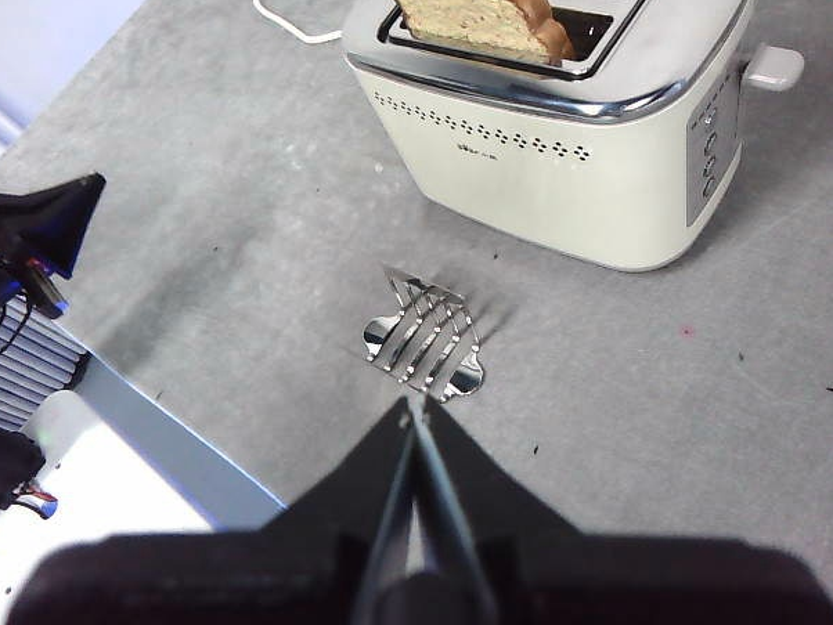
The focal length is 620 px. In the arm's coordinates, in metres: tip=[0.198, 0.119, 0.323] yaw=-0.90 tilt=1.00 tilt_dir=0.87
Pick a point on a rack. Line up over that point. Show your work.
Rack: at (424, 335)
Going straight down, the gripper lands: below the image
Offset right in the image ≈ -0.086 m
Offset up in the image ≈ 0.209 m
Image right, in the arm's axes = (cos(yaw), sin(yaw)) = (cos(-0.90), sin(-0.90)) = (0.622, -0.783)
Image up, in the arm's axes = (-sin(yaw), cos(yaw)) = (0.783, 0.622)
Move = offset right × image right + offset up × image up = -0.086 × (0.622, -0.783) + 0.209 × (0.783, 0.622) = (0.110, 0.197) m
Target = tip + move = (0.198, 0.119) + (0.110, 0.197) = (0.308, 0.316) m
Distance to move = √(0.110² + 0.197²) = 0.226 m
Lined up already (within 0.02 m)? 0.226 ≥ 0.02, so no
